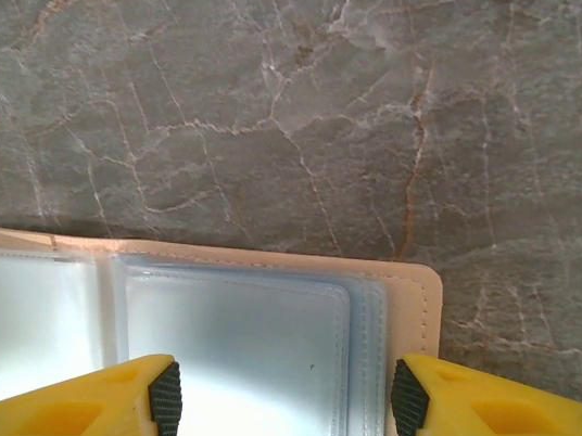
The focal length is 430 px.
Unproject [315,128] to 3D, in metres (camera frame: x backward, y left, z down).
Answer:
(-0.095, -0.005, -0.020)

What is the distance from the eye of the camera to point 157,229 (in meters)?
0.111

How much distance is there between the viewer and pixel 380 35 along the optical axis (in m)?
0.088

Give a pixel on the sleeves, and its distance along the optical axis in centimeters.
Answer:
[242, 347], 10.1 centimeters

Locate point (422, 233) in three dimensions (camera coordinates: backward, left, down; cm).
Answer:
(-9.2, -2.8, 0.3)

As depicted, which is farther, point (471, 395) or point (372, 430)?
point (372, 430)

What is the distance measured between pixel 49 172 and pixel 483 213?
0.114 metres

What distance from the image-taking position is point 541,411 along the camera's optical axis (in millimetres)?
67

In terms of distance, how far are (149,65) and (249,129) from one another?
1.23 inches

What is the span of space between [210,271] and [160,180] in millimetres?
28

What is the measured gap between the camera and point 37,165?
0.394ft

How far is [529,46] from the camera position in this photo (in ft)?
0.263

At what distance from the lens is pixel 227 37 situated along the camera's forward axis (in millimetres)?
97

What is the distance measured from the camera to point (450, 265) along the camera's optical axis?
0.091 metres

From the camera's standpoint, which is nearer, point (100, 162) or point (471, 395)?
point (471, 395)

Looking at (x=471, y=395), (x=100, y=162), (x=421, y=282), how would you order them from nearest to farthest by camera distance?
(x=471, y=395) → (x=421, y=282) → (x=100, y=162)

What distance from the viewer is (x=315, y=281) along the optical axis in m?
0.095

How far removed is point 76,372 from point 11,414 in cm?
6.0
